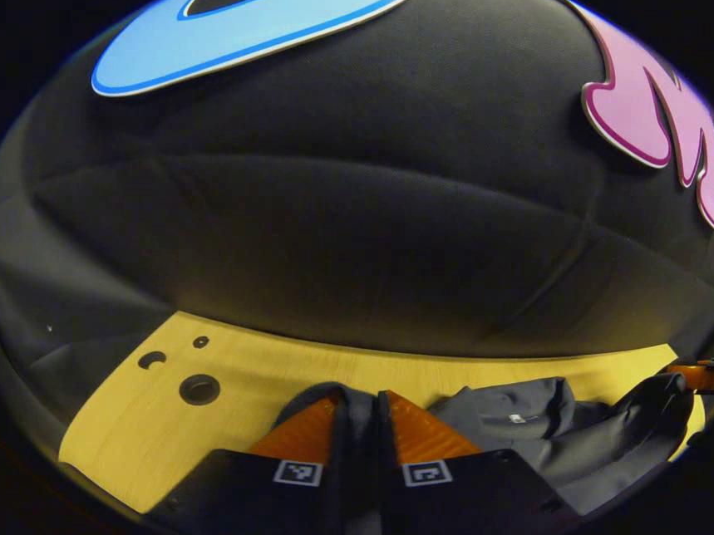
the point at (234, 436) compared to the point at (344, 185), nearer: The point at (344, 185).
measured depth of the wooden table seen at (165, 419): 18.8 centimetres.
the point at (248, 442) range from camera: 18.9 centimetres.
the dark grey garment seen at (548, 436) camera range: 18.4 centimetres.
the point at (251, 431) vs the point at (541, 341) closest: The point at (251, 431).
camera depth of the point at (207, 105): 12.1 centimetres.
